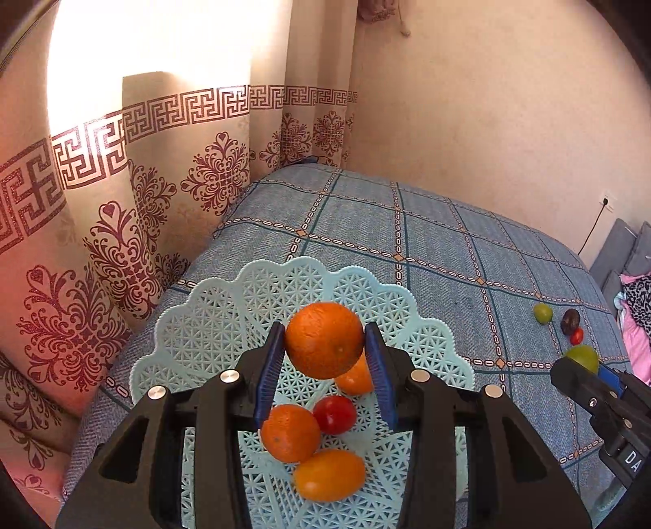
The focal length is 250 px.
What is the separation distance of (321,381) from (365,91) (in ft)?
3.670

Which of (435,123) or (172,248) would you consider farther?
(435,123)

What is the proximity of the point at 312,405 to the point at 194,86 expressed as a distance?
39.2 centimetres

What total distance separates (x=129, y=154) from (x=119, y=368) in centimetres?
24.7

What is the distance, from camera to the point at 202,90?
0.248 m

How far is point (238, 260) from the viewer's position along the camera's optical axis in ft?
0.889

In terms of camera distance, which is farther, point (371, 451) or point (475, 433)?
point (371, 451)

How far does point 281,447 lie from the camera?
0.380 ft

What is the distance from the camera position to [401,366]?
87 millimetres

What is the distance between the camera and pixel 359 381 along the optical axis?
16.0cm

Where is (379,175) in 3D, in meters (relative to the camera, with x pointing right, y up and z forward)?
(0.265, 0.430, 1.109)

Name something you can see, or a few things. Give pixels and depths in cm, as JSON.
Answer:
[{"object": "lattice basket", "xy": [427, 346], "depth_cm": 17.2}, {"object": "red tomato", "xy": [335, 414], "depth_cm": 14.1}]

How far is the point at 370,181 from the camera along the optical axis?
0.501m

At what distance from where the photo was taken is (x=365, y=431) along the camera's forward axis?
0.154m

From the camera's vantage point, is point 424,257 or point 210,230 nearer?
point 424,257

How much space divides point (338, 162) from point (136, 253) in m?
0.708

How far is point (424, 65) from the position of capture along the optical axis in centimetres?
74.0

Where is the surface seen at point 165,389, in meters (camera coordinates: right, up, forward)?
(-0.055, -0.043, 0.067)
